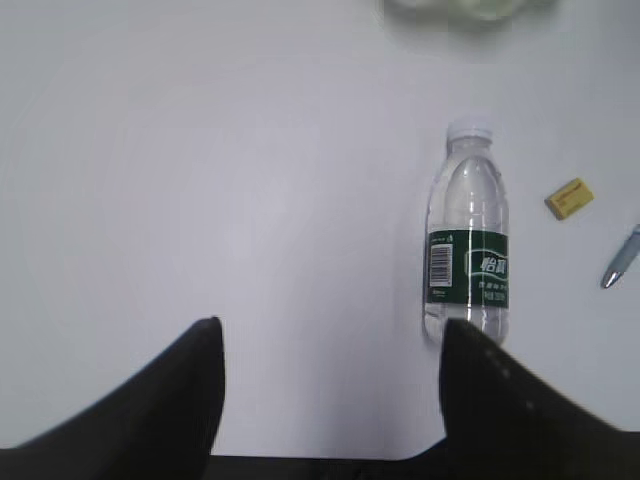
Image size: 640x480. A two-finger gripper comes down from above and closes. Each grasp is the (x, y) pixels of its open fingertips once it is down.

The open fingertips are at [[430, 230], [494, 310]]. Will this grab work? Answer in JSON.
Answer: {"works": false, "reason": "too_narrow"}

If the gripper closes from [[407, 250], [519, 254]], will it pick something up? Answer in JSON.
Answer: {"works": true}

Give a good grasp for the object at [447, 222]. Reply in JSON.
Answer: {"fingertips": [[415, 220], [515, 227]]}

